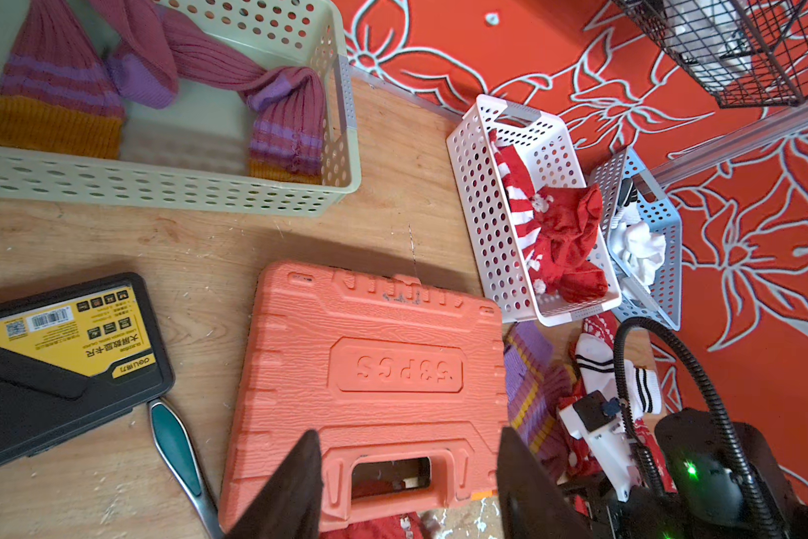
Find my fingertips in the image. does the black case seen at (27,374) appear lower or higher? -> The black case seen at (27,374) is higher in the image.
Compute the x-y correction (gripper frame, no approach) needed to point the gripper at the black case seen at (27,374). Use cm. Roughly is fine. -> The gripper should go 24 cm left and 7 cm down.
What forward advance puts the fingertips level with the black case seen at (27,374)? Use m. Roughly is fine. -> Roughly 0.09 m.
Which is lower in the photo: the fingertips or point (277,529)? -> In the photo, point (277,529) appears lower than the fingertips.
